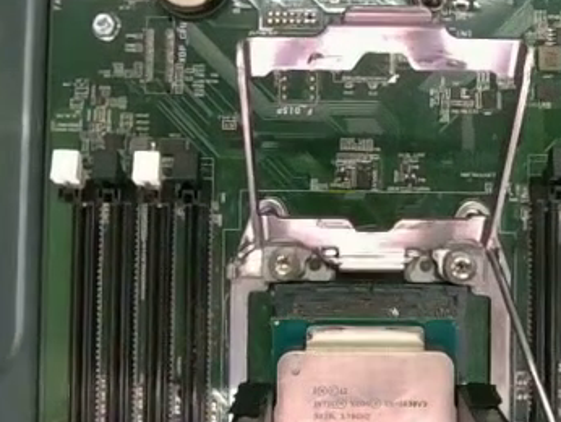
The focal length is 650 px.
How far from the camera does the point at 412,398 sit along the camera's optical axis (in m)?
0.156

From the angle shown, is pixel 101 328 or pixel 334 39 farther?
pixel 101 328

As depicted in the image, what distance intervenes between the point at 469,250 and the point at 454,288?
11 mm

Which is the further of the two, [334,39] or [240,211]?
[240,211]

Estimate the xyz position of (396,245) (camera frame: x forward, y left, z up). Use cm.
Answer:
(16.5, -3.0, -0.9)

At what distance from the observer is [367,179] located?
6.90 inches

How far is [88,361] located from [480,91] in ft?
0.425

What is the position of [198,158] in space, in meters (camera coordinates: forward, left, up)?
(0.172, 0.021, 0.014)

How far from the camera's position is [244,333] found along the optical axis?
17.7 centimetres

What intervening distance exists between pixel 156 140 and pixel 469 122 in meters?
0.086

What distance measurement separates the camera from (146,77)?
0.179m

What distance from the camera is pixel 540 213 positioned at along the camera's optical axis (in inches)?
6.70

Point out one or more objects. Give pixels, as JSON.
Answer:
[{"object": "cpu cover", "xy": [378, 52]}, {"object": "thin wire locking lever", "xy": [522, 330]}]

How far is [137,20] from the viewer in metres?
0.179

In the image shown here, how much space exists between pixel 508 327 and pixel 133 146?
0.113m

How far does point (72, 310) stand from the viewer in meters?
0.181

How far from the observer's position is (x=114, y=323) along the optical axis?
180mm
